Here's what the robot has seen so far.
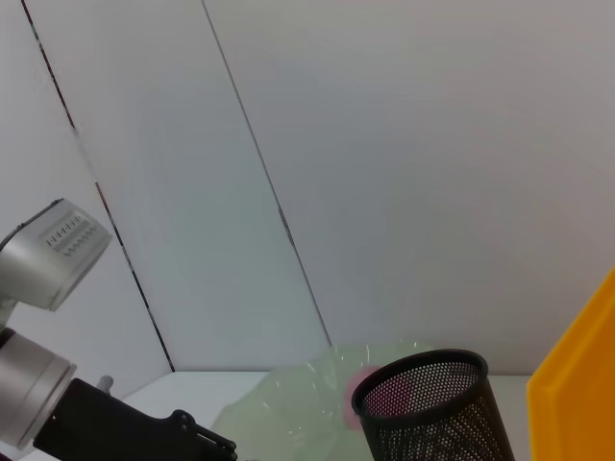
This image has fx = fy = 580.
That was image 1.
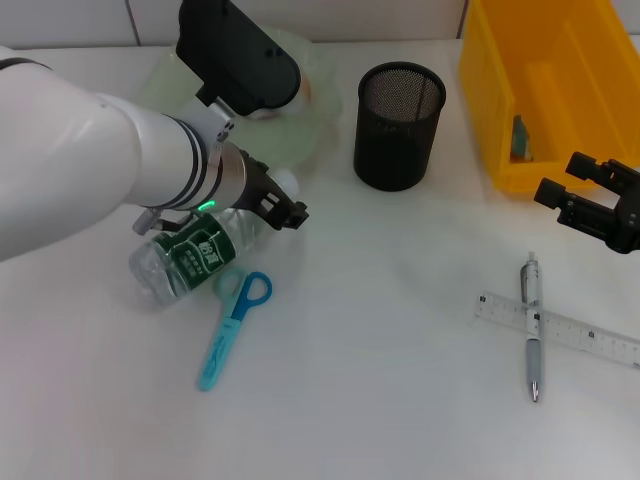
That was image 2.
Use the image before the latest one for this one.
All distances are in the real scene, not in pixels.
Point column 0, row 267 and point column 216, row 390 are 51.1 cm apart.
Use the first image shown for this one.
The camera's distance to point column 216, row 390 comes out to 82.2 cm.
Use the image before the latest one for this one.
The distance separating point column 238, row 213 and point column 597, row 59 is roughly 45.1 cm.
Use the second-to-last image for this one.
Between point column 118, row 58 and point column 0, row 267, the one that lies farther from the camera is point column 118, row 58.
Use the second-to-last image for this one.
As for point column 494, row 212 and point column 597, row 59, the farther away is point column 494, row 212.
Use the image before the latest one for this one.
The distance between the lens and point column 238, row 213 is 73.9 cm.
